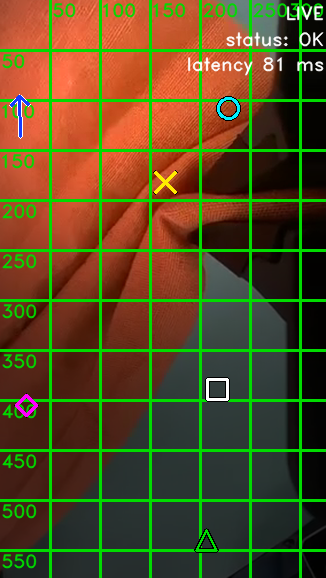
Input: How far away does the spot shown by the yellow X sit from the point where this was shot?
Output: Roughly 111 mm from the viewpoint.
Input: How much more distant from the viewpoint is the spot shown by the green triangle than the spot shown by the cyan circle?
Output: Roughly 149 mm.
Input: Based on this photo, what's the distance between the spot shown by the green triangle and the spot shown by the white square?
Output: Just about 136 mm.
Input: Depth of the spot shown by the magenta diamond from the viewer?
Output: About 150 mm.
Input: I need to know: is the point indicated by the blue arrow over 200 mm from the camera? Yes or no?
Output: No.
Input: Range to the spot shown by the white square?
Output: The spot shown by the white square sits about 192 mm away.
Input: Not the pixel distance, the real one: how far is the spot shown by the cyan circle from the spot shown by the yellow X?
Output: It's about 31 mm.
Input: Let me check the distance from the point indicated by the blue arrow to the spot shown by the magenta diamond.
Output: 114 mm or so.
